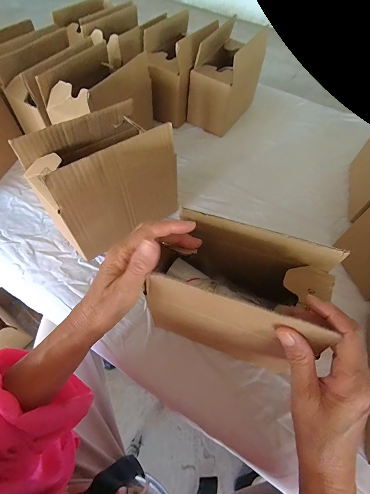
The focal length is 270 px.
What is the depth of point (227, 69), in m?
0.523
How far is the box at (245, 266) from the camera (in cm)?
30.5
